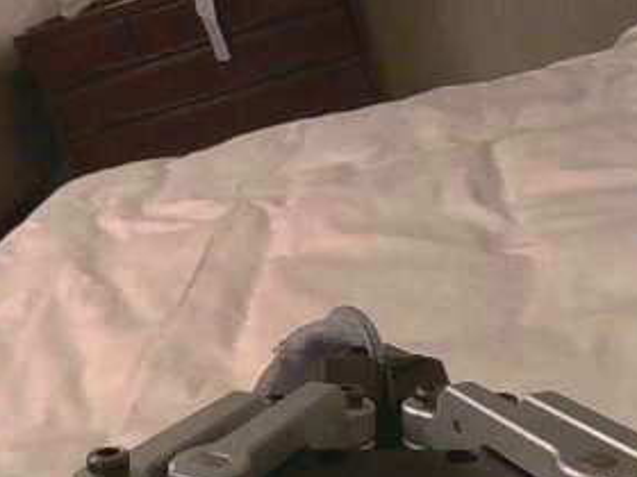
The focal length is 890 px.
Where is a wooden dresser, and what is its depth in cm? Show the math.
Position in the image: (137, 87)
Edges: (48, 110), (357, 16)
Size in pixels = sqrt((357 - 48)^2 + (110 - 16)^2) = 323 px
Actual size: about 114.0 cm
Depth = focal length * actual size / size in pixels = 890 * 114.0 / 323 = 314.1 cm
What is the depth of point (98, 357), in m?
0.888
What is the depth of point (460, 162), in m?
1.152
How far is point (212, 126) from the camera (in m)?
3.137
